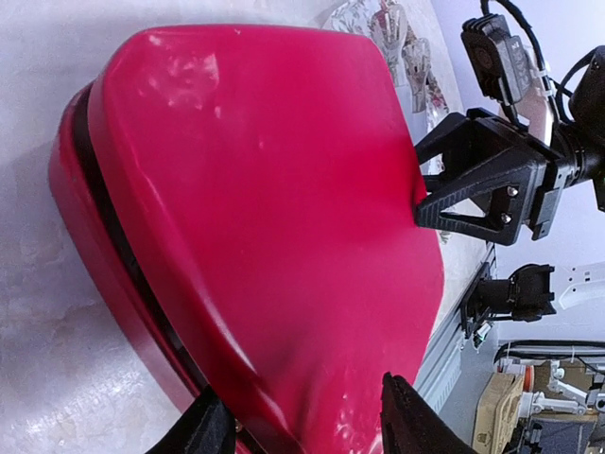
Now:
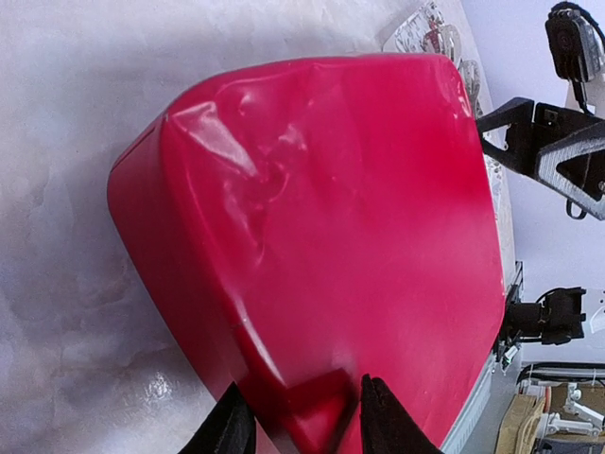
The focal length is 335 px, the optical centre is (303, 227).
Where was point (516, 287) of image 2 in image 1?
[487, 264]
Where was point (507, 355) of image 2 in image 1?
[479, 332]
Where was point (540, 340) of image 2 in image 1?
[510, 317]
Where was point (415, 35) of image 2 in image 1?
[362, 16]
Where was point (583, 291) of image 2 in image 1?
[552, 269]
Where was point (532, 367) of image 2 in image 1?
[509, 345]
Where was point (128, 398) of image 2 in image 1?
[63, 348]
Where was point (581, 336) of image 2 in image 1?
[553, 313]
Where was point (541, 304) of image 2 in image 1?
[511, 281]
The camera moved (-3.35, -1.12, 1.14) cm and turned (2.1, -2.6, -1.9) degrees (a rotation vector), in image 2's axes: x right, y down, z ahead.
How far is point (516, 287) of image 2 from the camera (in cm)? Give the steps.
Match in image 1: (487, 264)
Lens distortion: too large to triangulate
Depth ≈ 56.4 cm
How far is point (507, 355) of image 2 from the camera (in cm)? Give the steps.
Match in image 1: (479, 332)
Lens distortion: too large to triangulate
Depth ≈ 52.7 cm
